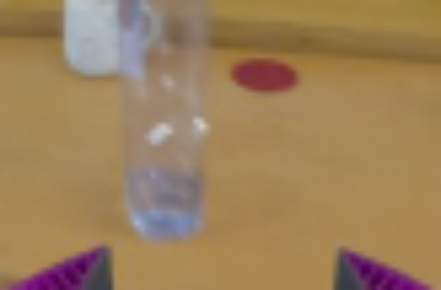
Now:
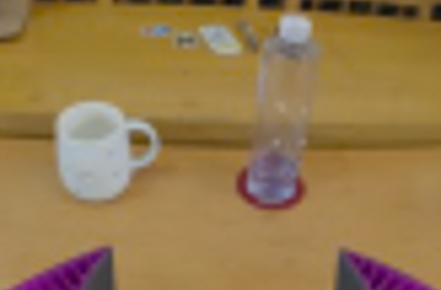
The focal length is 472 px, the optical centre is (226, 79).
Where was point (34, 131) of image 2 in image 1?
[49, 30]
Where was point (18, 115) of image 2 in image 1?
[36, 13]
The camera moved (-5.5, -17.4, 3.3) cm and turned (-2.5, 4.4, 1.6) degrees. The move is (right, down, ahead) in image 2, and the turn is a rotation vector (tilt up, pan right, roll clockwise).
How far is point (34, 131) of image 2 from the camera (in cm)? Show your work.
Match in image 1: (49, 30)
Lens distortion: too large to triangulate
Estimated depth ≈ 64.0 cm
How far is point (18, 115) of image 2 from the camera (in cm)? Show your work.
Match in image 1: (36, 13)
Lens distortion: too large to triangulate
Estimated depth ≈ 62.8 cm
